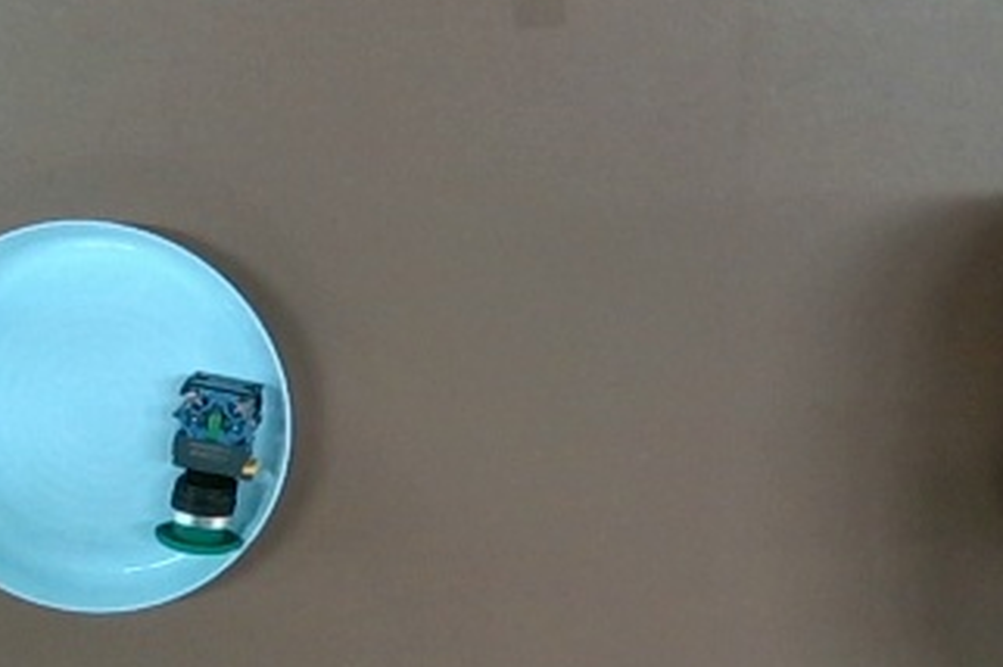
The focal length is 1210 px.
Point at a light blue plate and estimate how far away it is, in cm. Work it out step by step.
Location: (45, 353)
Endpoints: (90, 222), (90, 609)
Apparent size = 609 - 222 = 387 px
Actual size ≈ 18.2 cm
Distance from the camera = focal length * actual size / apparent size = 1210 * 18.2 / 387 = 56.9 cm
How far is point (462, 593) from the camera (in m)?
0.59
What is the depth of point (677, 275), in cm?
56.3
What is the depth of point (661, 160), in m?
0.55
